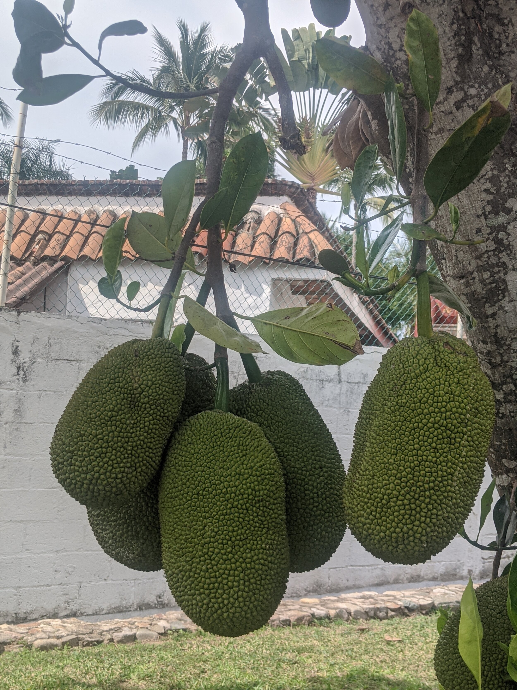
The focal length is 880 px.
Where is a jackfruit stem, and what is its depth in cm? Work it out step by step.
Position in the image: (189, 325)
Edge pixels: (182, 354), (207, 281)
Size in the image = √((207 − 182)² + (354 − 281)²) = 77 px
Physical size ≈ 13.5 cm
Depth = focal length × physical size / size in the image = 880 × 13.5 / 77 = 154.3 cm
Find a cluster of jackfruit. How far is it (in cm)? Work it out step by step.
Position in the image: (201, 479)
Edge pixels: (79, 385), (317, 566)
Size in the image = √((317 − 79)² + (566 − 385)²) = 299 px
Physical size ≈ 48.7 cm
Depth = focal length × physical size / size in the image = 880 × 48.7 / 299 = 143.3 cm
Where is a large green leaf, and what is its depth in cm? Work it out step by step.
Position in the image: (309, 334)
Edge pixels: (236, 314), (360, 342)
Size in the image = √((360 − 236)² + (342 − 314)²) = 127 px
Physical size ≈ 19.8 cm
Depth = focal length × physical size / size in the image = 880 × 19.8 / 127 = 137.2 cm
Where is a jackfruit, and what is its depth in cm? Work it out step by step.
Position in the image: (225, 524)
Edge pixels: (214, 410), (233, 635)
Size in the image = √((233 − 214)² + (635 − 410)²) = 226 px
Physical size ≈ 35.8 cm
Depth = focal length × physical size / size in the image = 880 × 35.8 / 226 = 139.4 cm
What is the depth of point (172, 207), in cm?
150.8
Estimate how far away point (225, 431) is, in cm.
143.1
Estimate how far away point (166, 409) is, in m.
1.446
